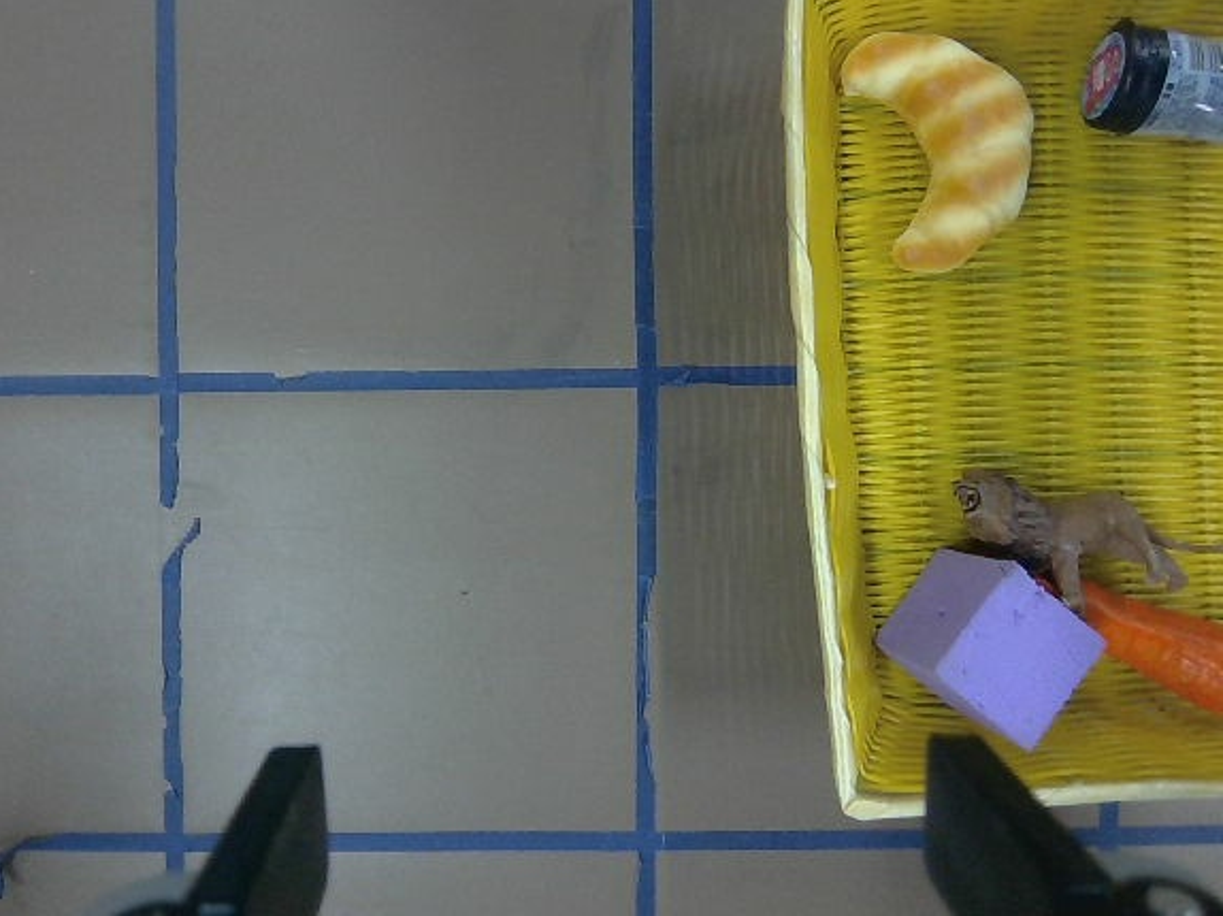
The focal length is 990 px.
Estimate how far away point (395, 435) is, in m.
0.500
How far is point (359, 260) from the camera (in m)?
0.498
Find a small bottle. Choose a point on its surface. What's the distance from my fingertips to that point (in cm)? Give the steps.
Where the fingertips would meet: pixel (619, 764), depth ≈ 16.0 cm
Small bottle: pixel (1153, 79), depth ≈ 43.8 cm
Forward = object depth − fingertip depth = 43.8 − 16.0 = 27.8 cm
Right of the fingertips ≈ 26.0 cm
Down from the fingertips ≈ -20.4 cm
Distance = √(forward² + right² + down²) = √(27.8² + 26.0² + (-20.4)²) = 43.2 cm
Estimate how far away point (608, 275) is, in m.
0.496
